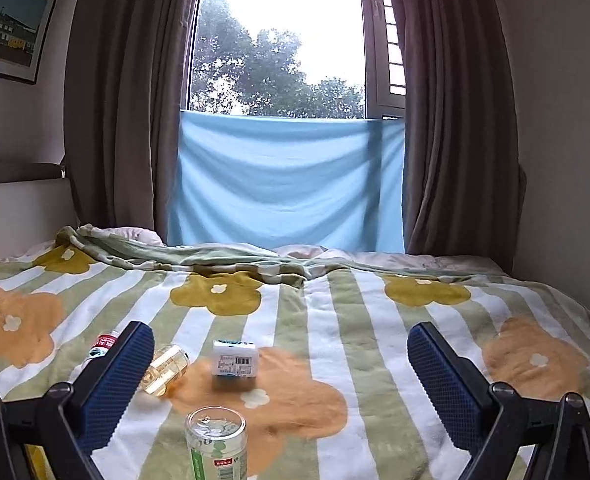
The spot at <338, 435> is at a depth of 35 cm.
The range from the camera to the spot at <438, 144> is 110 cm.
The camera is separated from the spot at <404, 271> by 100 cm.
